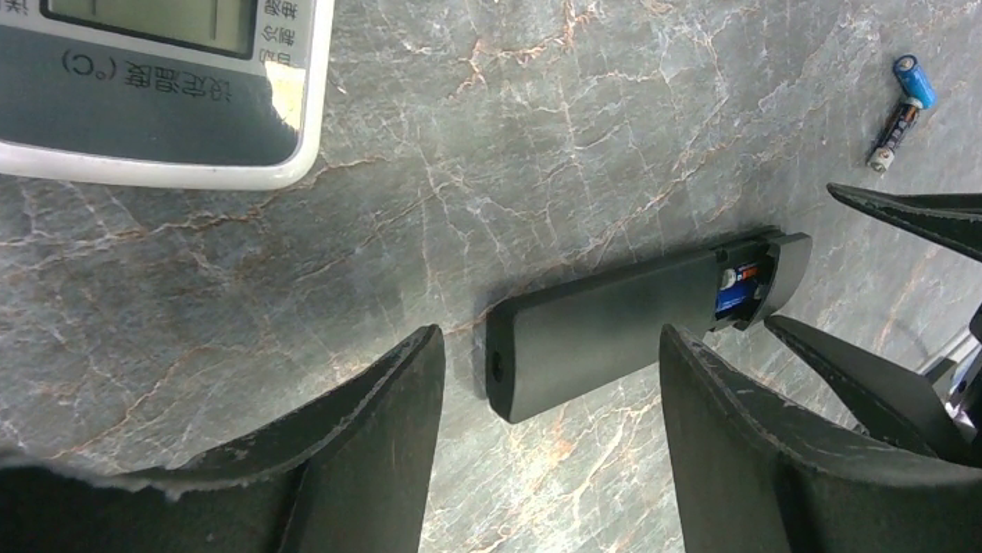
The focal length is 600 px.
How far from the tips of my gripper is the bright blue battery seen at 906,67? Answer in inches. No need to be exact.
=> 10 inches
